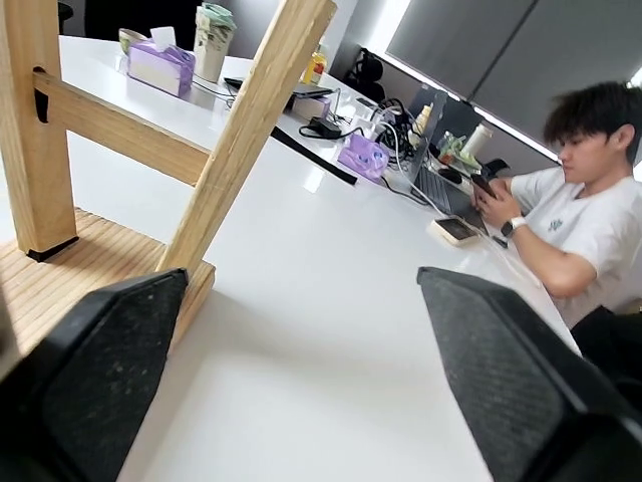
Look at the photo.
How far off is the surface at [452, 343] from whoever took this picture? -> ~7.8 cm
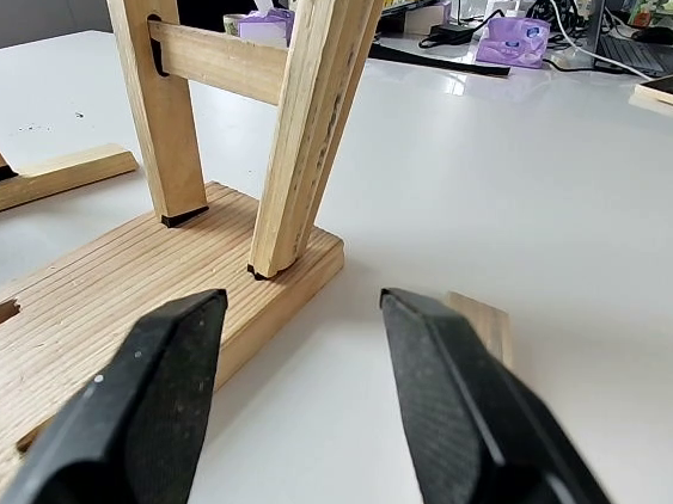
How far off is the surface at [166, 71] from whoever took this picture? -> ~20.2 cm
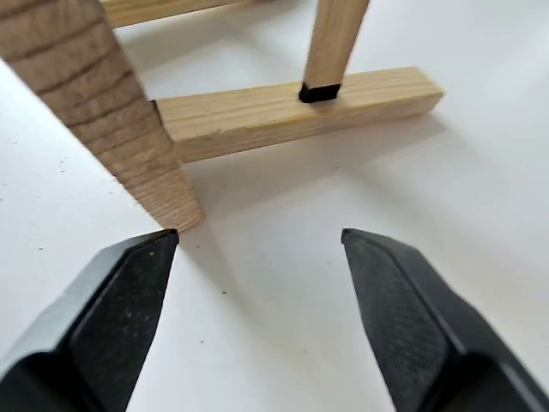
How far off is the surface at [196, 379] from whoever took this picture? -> ~10.8 cm
